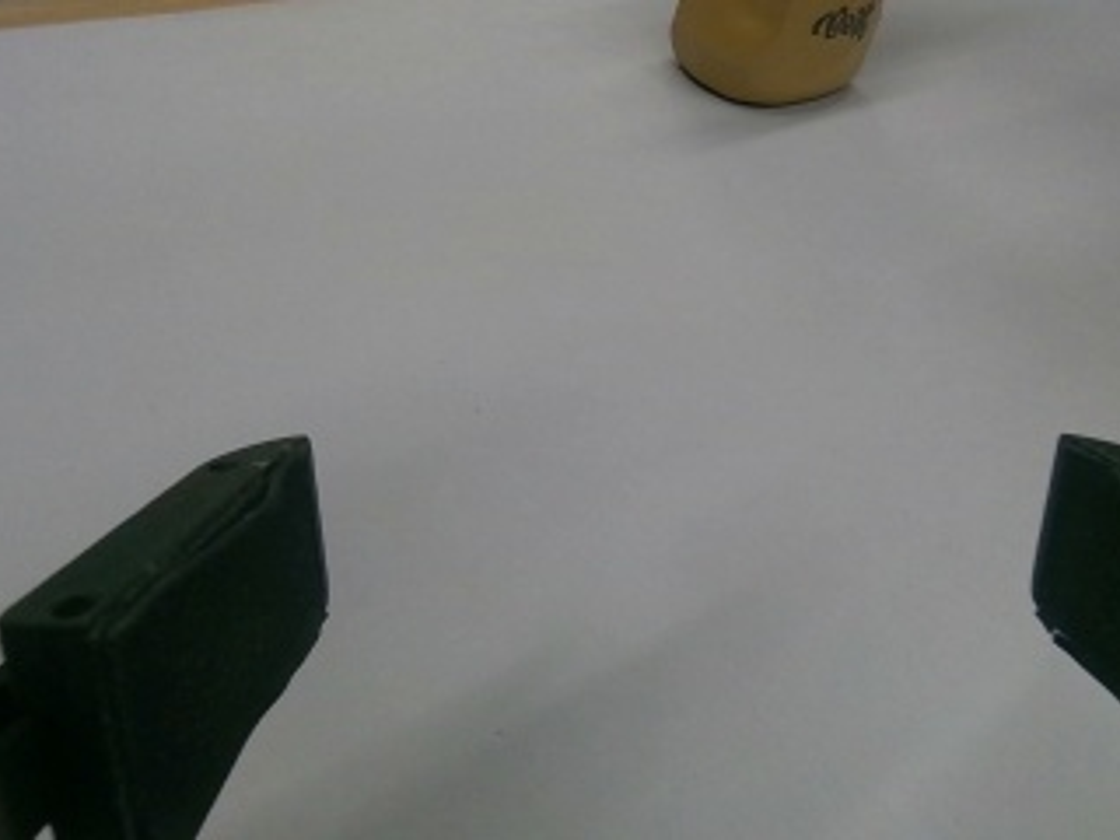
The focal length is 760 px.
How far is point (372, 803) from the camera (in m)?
0.119
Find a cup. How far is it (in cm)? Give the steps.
Position in the image: (768, 43)
Endpoints: (677, 54), (866, 54)
Size in the image = 866 − 677 = 189 px
Actual size ≈ 7.8 cm
Distance = focal length × actual size ÷ size in the image = 760 × 7.8 ÷ 189 = 31.4 cm
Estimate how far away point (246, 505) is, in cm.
7.5
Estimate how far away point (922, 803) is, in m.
0.127
